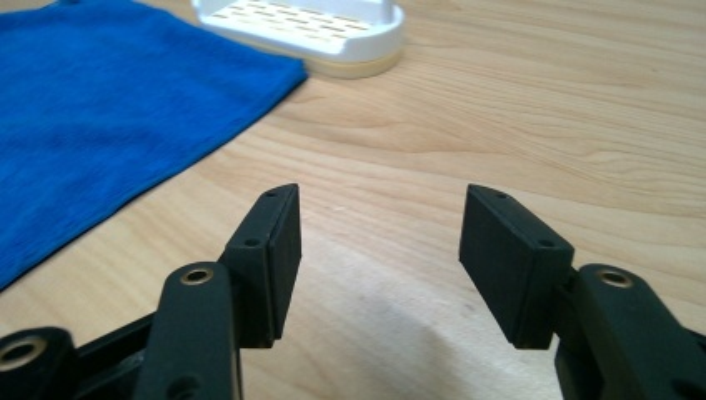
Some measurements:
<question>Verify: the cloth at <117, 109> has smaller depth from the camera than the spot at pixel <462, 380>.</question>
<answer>no</answer>
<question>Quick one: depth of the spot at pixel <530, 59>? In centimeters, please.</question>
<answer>around 23.9 centimeters</answer>
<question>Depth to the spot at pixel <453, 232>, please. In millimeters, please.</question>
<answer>around 152 millimeters</answer>
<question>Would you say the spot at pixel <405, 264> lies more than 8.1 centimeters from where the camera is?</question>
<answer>yes</answer>
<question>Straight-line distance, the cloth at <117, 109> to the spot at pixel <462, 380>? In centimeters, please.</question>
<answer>around 23.2 centimeters</answer>
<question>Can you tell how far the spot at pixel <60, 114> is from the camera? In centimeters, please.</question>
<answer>around 21.4 centimeters</answer>
